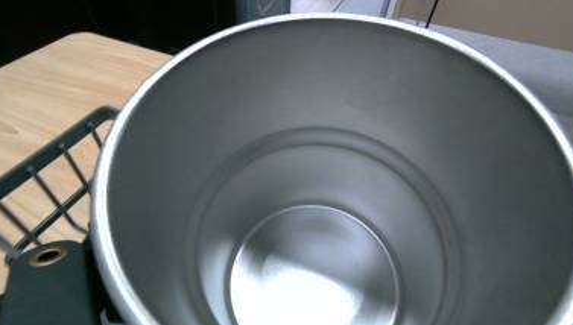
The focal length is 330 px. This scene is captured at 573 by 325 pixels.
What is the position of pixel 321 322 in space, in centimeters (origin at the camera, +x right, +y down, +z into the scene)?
(1.1, 5.1, 10.6)

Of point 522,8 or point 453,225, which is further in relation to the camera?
point 522,8

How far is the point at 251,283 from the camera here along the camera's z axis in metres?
0.109

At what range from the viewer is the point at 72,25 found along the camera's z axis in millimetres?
1096

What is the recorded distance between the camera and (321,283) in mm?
110

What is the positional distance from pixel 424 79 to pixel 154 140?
59 mm

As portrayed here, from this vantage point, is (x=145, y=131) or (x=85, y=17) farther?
(x=85, y=17)

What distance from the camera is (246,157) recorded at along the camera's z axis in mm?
96

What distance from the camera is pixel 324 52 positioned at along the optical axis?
0.255 ft

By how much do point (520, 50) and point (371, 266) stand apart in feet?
7.682

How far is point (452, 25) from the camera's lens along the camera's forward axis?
131.3 cm

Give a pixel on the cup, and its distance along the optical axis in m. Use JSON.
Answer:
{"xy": [344, 186], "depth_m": 0.109}

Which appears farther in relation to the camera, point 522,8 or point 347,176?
point 522,8

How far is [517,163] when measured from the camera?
0.060 metres

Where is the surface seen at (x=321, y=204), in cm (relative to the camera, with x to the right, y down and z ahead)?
(1.2, 1.5, 11.8)

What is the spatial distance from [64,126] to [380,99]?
14.08 inches

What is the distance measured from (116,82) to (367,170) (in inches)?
15.10

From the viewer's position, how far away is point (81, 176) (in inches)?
7.76
